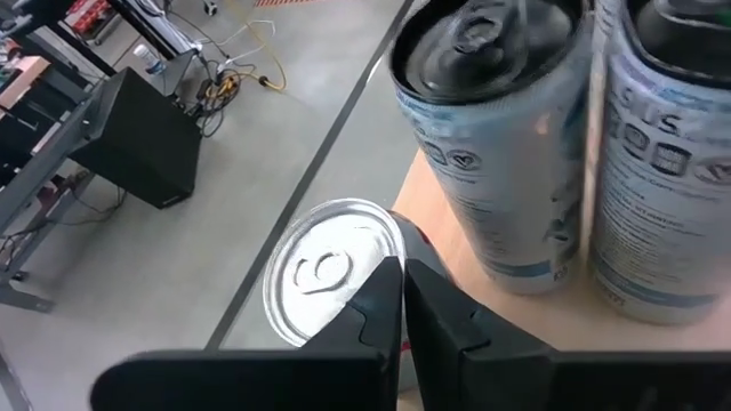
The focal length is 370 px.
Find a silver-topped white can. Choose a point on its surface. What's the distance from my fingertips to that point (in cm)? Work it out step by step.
Where the fingertips would meet: pixel (403, 273), depth: about 11.0 cm
Silver-topped white can: pixel (329, 274), depth: about 12.4 cm
Forward = object depth - fingertip depth = 12.4 - 11.0 = 1.4 cm
Right of the fingertips: about -2.3 cm
Down from the fingertips: about 0.3 cm
Total distance = sqrt(forward^2 + right^2 + down^2) = sqrt(1.4^2 + (-2.3)^2 + 0.3^2) = 2.7 cm
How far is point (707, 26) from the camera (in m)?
0.075
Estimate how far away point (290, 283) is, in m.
0.129
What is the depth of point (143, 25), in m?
2.649
